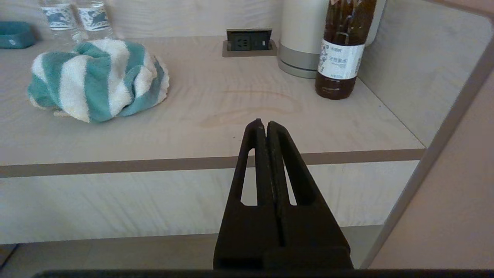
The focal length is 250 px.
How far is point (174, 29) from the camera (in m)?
0.675
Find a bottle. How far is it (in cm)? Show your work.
Pixel: (350, 12)
Edge pixels: (321, 42), (363, 51)
Span in pixels = √((363 - 321)² + (51 - 42)²) = 43 px
True span ≈ 5.9 cm
Distance = focal length · true span / span in pixels = 250 · 5.9 / 43 = 34.3 cm
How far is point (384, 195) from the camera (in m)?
0.360
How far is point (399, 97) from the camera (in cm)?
35.7
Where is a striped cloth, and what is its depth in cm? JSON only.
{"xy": [102, 82], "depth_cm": 33.7}
